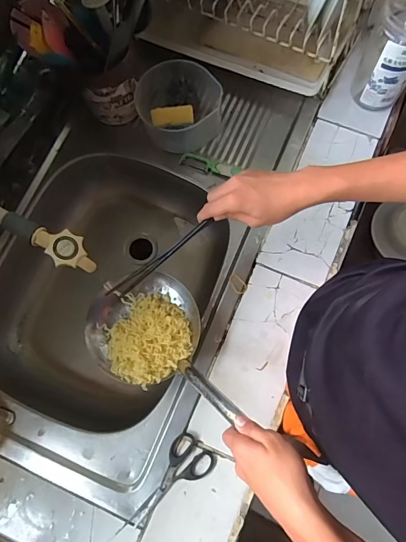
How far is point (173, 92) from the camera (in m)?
0.609
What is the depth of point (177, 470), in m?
0.541
